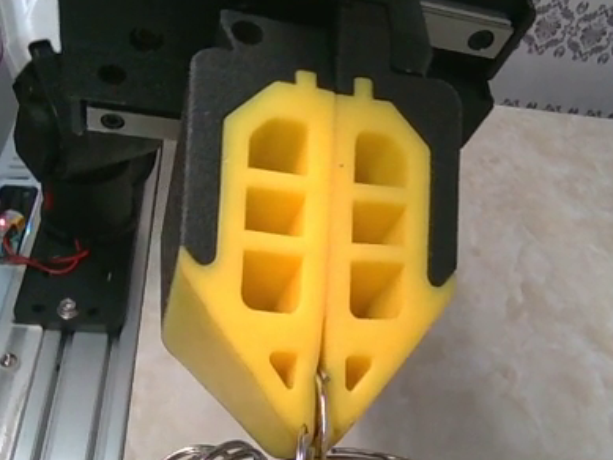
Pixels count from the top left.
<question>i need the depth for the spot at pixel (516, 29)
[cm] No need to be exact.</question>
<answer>About 14 cm</answer>
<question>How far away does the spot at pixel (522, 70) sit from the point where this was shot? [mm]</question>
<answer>About 781 mm</answer>
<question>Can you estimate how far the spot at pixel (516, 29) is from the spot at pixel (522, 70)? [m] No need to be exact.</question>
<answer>About 0.69 m</answer>
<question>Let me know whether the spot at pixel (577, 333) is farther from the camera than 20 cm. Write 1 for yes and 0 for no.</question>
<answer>1</answer>
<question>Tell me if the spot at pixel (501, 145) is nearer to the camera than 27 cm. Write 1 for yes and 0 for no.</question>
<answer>0</answer>
